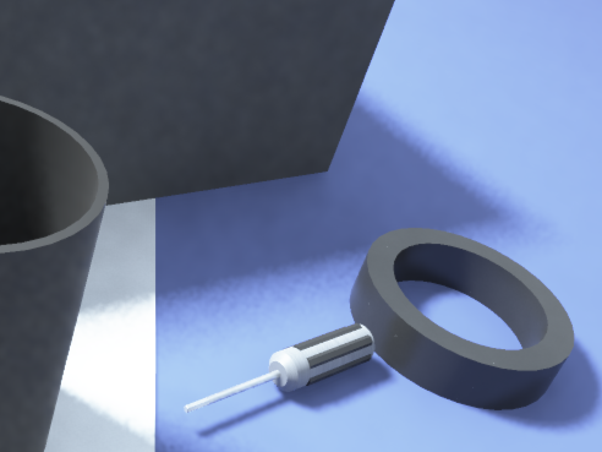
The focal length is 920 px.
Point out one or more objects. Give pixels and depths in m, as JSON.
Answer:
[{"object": "screwdriver", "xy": [307, 363], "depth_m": 0.371}]

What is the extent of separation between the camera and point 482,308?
0.477 m

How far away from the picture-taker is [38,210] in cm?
29.9

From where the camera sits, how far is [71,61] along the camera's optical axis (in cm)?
37.8

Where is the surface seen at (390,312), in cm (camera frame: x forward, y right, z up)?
(40.7, 3.9, -3.8)

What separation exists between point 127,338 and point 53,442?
65 millimetres

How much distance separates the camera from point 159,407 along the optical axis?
0.346 meters

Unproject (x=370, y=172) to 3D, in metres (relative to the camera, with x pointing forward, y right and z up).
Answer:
(0.563, 0.042, 0.033)

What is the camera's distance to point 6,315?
9.35 inches

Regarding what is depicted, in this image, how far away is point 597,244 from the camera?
580mm

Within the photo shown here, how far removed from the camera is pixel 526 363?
0.406m

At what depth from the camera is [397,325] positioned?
406mm
